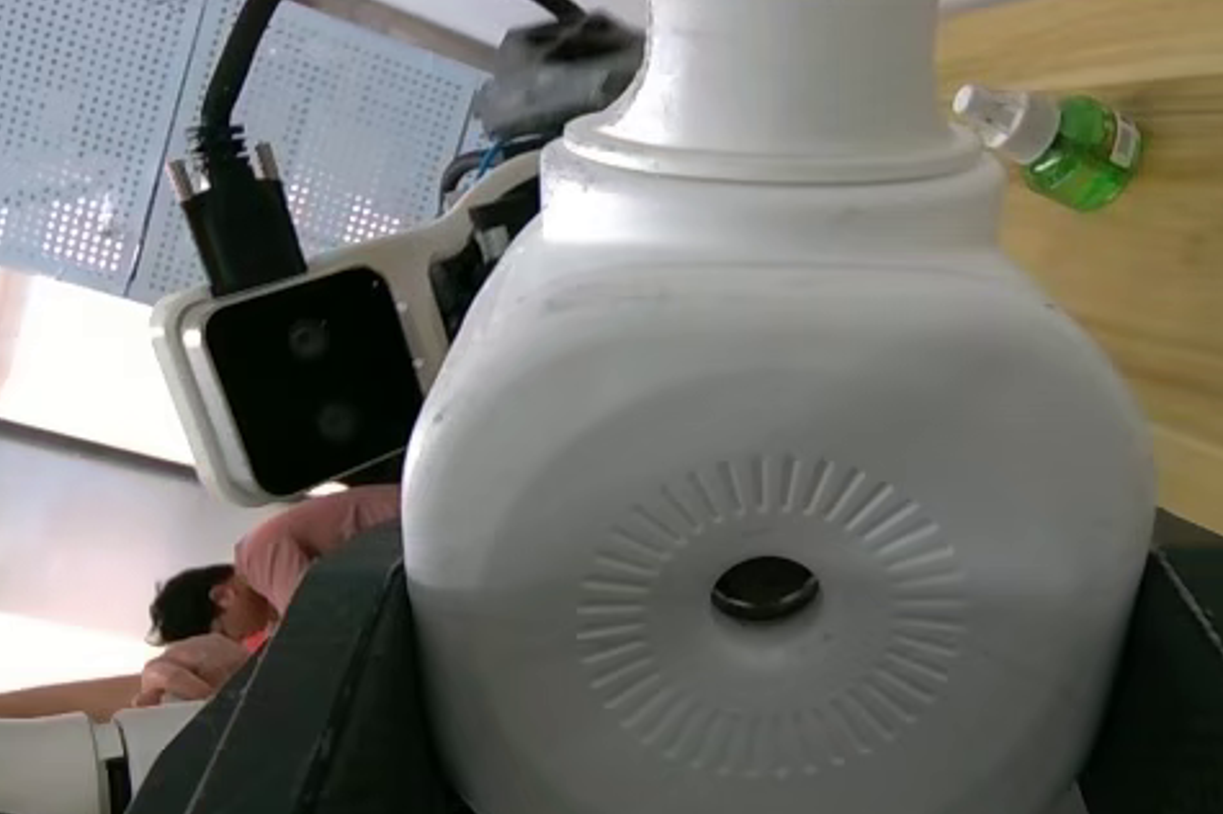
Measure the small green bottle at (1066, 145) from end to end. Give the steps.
Actual size ≈ 8.4 cm
Edges: (956, 95), (1132, 175)
Apparent size = √((1132 − 956)² + (175 − 95)²) = 193 px
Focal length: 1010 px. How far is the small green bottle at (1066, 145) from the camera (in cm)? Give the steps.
Distance = focal length × actual size / apparent size = 1010 × 8.4 / 193 = 44.0 cm
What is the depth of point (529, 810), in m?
0.084
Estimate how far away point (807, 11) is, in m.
0.068
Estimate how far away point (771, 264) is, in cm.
7.1
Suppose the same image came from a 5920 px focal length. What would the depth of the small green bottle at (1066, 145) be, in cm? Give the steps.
Distance = focal length × actual size / apparent size = 5920 × 8.4 / 193 = 257.7 cm
